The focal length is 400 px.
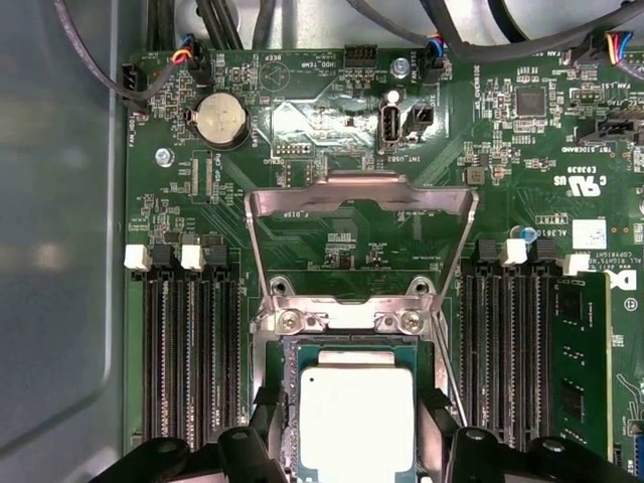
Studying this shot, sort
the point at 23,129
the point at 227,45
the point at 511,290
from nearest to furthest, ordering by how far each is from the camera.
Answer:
the point at 23,129, the point at 511,290, the point at 227,45

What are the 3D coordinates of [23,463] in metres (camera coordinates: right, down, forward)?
(-0.084, 0.061, 0.111)

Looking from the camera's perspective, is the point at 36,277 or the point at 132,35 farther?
the point at 132,35

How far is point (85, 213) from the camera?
13.9cm

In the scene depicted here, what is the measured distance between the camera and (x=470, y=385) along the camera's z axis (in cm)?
15.3

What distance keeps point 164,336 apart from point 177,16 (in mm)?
141

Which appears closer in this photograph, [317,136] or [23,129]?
[23,129]

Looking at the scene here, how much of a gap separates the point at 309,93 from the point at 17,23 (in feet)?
0.308

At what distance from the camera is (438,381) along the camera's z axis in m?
0.157

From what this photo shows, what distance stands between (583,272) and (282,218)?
109 mm

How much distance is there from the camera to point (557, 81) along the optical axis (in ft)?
0.516

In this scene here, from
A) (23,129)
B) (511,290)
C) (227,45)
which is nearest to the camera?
(23,129)

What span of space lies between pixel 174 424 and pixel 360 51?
0.164m

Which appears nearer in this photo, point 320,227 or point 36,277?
point 36,277

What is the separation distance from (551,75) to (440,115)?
4.7cm

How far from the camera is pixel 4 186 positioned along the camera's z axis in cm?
10.4

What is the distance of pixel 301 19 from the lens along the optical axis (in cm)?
17.5

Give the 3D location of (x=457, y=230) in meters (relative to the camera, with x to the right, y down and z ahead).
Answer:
(0.053, -0.006, 0.157)

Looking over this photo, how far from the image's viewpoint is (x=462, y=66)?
0.158 metres

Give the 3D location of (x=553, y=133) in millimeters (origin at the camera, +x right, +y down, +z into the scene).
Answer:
(92, -45, 157)

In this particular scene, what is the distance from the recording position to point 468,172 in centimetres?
15.5

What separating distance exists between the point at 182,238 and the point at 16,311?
0.062m

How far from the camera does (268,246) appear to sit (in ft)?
0.519
